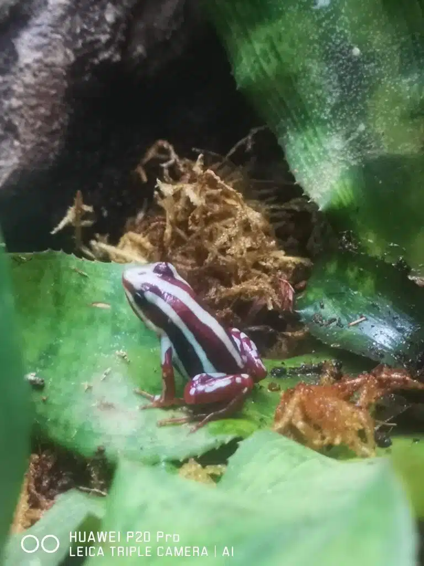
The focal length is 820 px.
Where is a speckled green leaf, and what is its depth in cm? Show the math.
Pixel: (98, 370)
Edges: (12, 270), (200, 453)
Span in pixels = √((200 − 12)² + (453 − 270)²) = 262 px
Actual span ≈ 3.6 cm
Distance from the camera = focal length × actual span ÷ span in pixels = 820 × 3.6 ÷ 262 = 11.3 cm
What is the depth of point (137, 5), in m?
0.121
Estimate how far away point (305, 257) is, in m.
0.133
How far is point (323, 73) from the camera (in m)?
0.111
